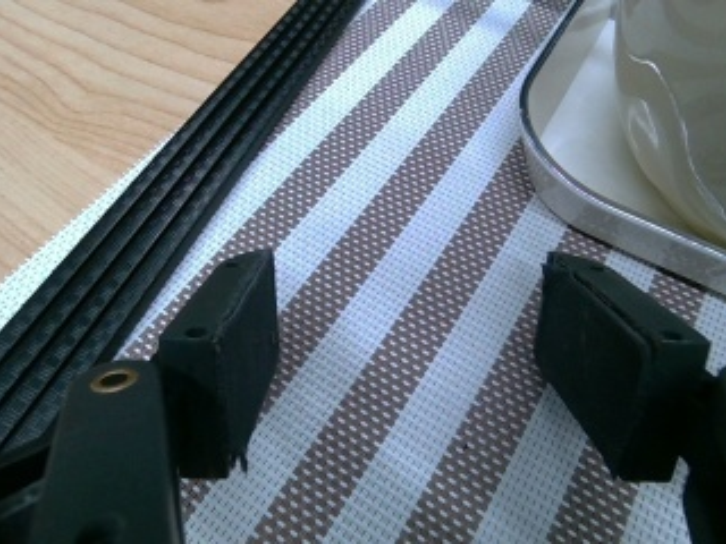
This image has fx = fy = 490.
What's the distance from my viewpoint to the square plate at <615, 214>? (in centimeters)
It's about 10.4 cm away.

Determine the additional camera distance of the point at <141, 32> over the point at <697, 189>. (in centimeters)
Just about 6.5 cm.

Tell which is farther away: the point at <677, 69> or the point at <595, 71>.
Looks like the point at <595, 71>.

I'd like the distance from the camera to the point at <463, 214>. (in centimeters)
It's about 12.5 cm away.

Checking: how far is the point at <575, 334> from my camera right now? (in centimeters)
Maybe 8.0 cm.

